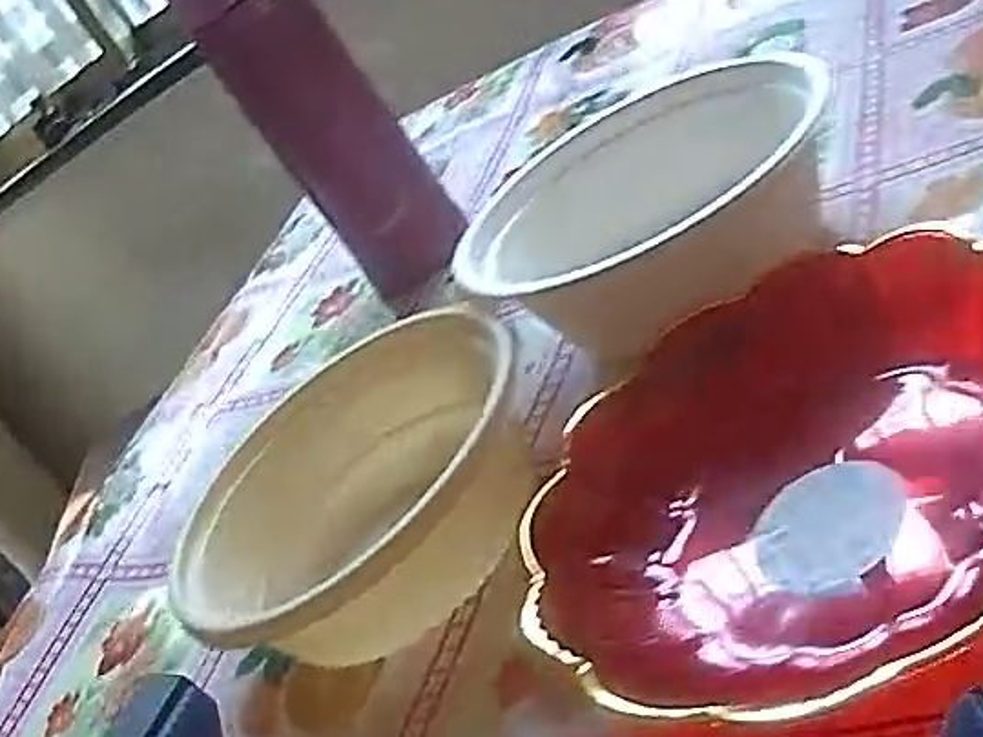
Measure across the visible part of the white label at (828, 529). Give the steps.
Actual size ≈ 4.4 cm
Opposite edges: (765, 577), (897, 477)
Size in the image = sqrt((897 - 765)^2 + (577 - 477)^2) = 166 px
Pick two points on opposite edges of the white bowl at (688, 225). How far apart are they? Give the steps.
Actual size ≈ 11.9 cm
Opposite edges: (516, 298), (829, 107)
Size in the image = sqrt((829 - 516)^2 + (298 - 107)^2) = 367 px
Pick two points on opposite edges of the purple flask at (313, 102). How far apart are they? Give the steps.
Actual size ≈ 6.1 cm
Opposite edges: (263, 139), (360, 70)
Size in the image = sqrt((360 - 263)^2 + (139 - 70)^2) = 119 px
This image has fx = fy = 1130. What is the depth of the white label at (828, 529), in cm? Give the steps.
Distance from the camera = focal length * actual size / size in the image = 1130 * 4.4 / 166 = 30.0 cm
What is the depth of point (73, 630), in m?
0.484
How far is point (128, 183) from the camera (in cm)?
176.6
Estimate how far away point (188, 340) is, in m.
1.950
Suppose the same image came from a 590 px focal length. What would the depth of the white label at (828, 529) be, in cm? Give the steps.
Distance from the camera = focal length * actual size / size in the image = 590 * 4.4 / 166 = 15.6 cm
